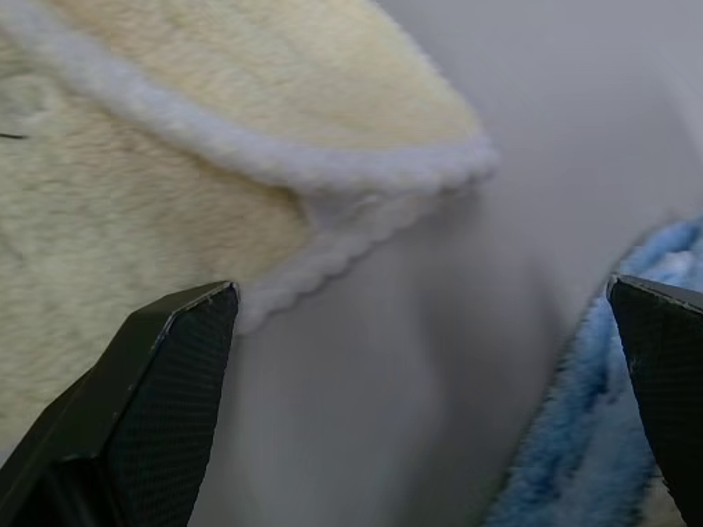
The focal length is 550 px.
Could you figure out which of the spot at pixel x=325, y=10 and the spot at pixel x=51, y=90 is farther away? -> the spot at pixel x=325, y=10
Range to the spot at pixel x=411, y=336, in centimetres? -> 13.1 centimetres
Guess how far the spot at pixel x=335, y=7 is from the lens. [centimetres] -> 13.3 centimetres
how far away is the spot at pixel x=72, y=331 from the camera in this shot
[centimetres] -> 8.9 centimetres
How long would a straight line from the spot at pixel x=325, y=10 to the spot at pixel x=580, y=393 be, in centimetres? -> 11.3 centimetres
how far the spot at pixel x=411, y=336 from the spot at pixel x=540, y=470
[centimetres] -> 4.3 centimetres
How far off is the spot at pixel x=335, y=7 from the spot at pixel x=72, y=331, in centimetres? -> 9.5 centimetres
